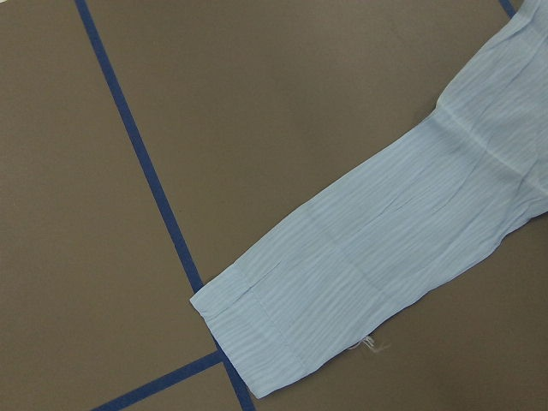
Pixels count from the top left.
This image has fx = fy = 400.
depth of the point at 347,87	38 cm.
Euclidean the point at 539,348–the point at 523,318	3 cm.
estimated depth of the point at 45,44	38 cm.
sensor-to-point at 18,370 distance	32 cm.
distance camera to the point at 523,318	34 cm.
distance between the point at 347,87 and the point at 92,31	25 cm.
the point at 539,348 distance from lens	34 cm.
